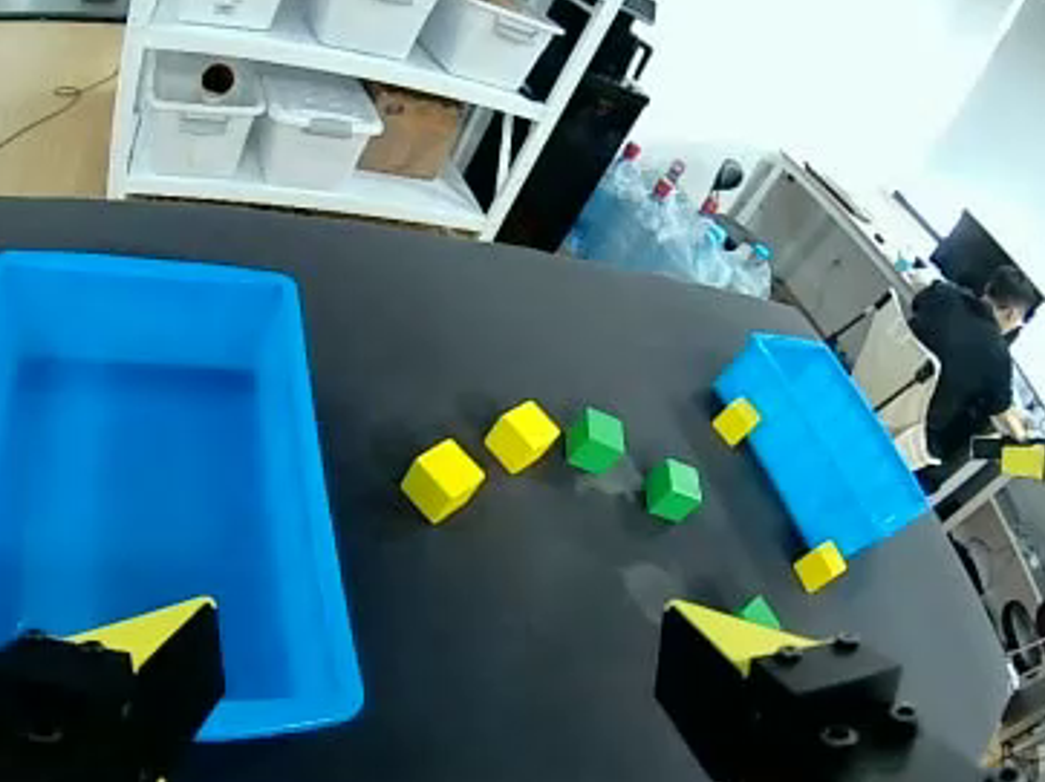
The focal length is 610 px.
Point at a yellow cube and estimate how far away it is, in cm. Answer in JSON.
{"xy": [446, 477], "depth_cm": 32.9}
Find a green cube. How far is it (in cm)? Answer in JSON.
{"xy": [671, 483], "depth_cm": 40.1}
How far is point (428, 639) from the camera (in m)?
0.291
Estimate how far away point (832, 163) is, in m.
2.452
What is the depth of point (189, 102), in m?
1.263
